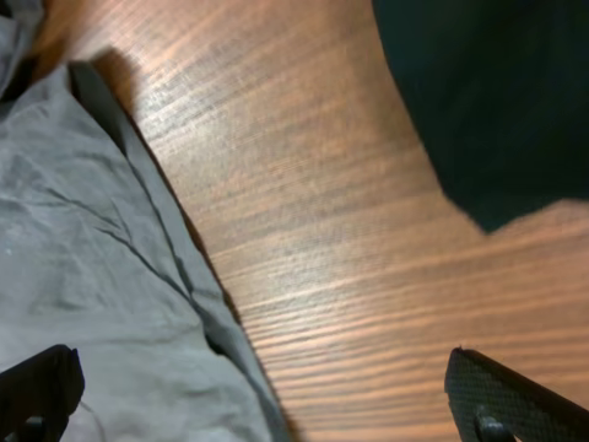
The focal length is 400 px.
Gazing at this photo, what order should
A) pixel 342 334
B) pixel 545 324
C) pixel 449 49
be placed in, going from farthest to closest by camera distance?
pixel 342 334 → pixel 545 324 → pixel 449 49

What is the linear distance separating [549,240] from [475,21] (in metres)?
0.087

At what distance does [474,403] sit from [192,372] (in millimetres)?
216

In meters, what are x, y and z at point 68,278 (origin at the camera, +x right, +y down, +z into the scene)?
(-0.151, 0.038, 0.253)

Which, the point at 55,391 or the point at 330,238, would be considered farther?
the point at 330,238

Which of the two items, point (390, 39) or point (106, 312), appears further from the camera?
point (106, 312)

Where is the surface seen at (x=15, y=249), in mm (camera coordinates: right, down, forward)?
(-189, 20, 254)

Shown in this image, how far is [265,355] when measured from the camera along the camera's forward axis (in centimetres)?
23.5

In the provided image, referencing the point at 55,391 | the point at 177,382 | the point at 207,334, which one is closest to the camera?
the point at 55,391

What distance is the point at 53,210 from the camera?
8.87 inches

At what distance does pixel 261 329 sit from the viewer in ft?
0.740

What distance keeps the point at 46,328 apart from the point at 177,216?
0.179 metres

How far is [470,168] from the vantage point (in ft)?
0.476

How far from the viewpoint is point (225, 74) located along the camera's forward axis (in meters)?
0.159

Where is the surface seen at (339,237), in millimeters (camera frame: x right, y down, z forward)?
(20, 7, 182)

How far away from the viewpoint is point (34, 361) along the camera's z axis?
0.076 metres

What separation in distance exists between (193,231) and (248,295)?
46 mm

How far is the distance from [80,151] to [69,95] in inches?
1.15

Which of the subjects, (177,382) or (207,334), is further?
(177,382)

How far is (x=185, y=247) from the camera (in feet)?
0.690

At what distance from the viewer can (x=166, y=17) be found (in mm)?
154

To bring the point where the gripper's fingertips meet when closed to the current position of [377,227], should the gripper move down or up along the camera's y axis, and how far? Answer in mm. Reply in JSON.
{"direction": "up", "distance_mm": 32}

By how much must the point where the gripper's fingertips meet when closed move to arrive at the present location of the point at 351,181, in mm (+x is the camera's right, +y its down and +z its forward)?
(31, -51, 73)

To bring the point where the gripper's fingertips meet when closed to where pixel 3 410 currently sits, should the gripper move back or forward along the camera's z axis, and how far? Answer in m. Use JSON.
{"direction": "back", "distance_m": 0.030}

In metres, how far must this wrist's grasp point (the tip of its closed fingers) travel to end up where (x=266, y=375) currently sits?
0.161

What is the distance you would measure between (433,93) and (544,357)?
0.131m

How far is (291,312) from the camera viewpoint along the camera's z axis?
0.213 meters
